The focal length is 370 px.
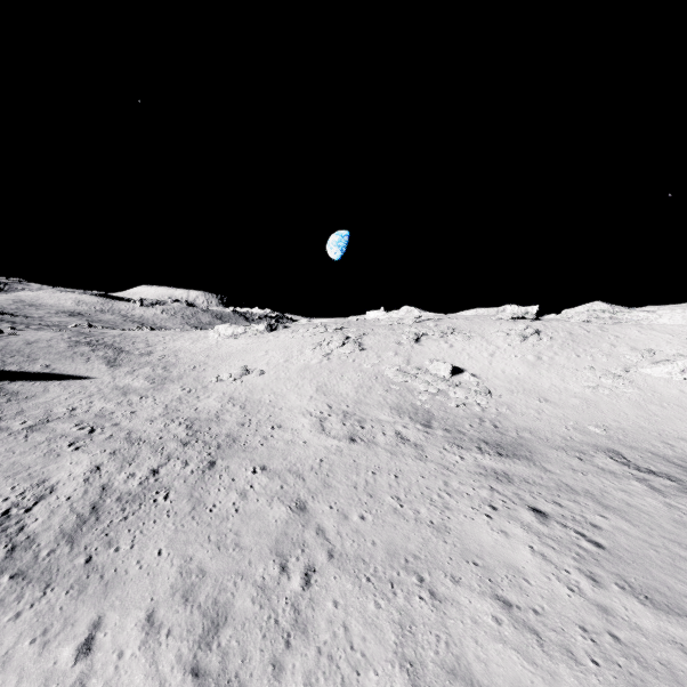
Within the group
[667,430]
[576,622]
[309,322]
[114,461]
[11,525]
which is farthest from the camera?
[309,322]

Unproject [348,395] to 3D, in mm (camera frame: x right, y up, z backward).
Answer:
(517, -4740, -32813)

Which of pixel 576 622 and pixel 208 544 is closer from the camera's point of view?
pixel 576 622

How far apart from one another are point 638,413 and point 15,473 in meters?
39.6

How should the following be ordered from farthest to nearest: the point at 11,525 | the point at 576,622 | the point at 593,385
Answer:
the point at 593,385 > the point at 11,525 > the point at 576,622

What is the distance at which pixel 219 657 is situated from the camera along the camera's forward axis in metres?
9.62

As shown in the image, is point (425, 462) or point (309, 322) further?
point (309, 322)

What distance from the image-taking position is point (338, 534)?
14239mm

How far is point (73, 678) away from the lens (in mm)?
9176

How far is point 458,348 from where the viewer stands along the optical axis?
134 feet

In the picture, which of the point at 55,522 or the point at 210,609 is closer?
the point at 210,609

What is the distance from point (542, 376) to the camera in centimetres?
3425

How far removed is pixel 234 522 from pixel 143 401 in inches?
864

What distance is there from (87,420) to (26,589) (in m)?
17.7

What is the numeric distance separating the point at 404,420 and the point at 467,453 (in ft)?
21.1

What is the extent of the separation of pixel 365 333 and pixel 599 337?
27.0 m

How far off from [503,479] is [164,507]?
16085 mm

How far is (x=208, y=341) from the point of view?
59488mm

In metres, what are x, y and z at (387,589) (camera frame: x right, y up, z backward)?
(1.42, -7.84, -11.59)

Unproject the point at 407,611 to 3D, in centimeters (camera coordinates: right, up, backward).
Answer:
(193, -795, -1079)

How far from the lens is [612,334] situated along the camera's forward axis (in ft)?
133

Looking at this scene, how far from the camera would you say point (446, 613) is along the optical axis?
35.0 feet

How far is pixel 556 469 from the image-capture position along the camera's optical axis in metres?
19.7
